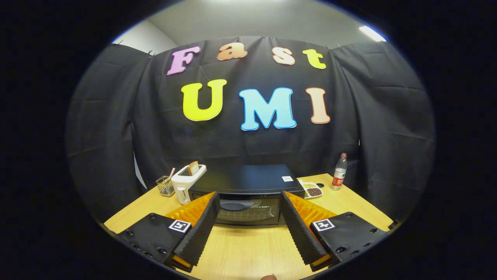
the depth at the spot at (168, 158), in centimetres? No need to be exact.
The camera is 78 centimetres from the spot at (168, 158).
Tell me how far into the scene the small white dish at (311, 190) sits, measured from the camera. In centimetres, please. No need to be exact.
I'd estimate 51 centimetres.
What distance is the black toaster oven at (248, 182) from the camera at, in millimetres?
It's roughly 370 millimetres from the lens.
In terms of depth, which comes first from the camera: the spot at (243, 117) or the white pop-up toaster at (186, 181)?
That's the white pop-up toaster at (186, 181).
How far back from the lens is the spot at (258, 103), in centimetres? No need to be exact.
Somewhere near 79 centimetres.
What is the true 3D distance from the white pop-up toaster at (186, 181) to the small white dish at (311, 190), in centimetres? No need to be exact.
Approximately 53 centimetres.
